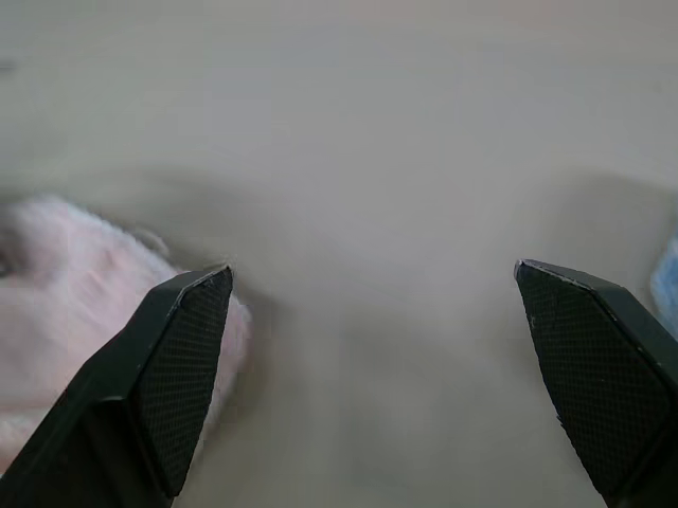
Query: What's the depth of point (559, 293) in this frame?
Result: About 3.3 in.
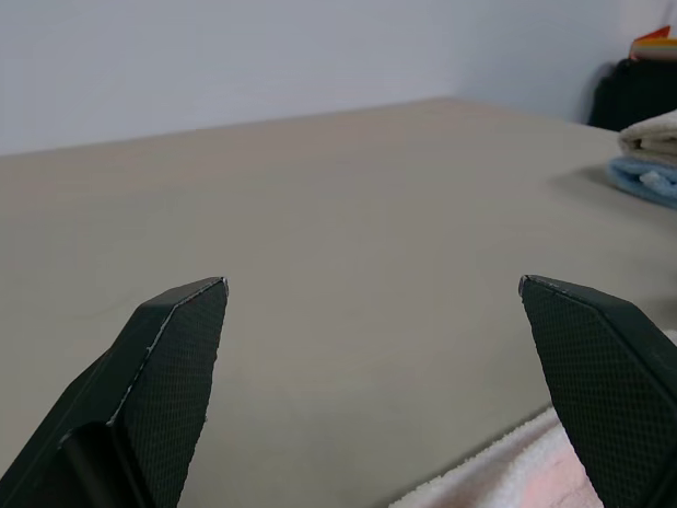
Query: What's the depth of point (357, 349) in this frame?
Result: About 8.6 in.
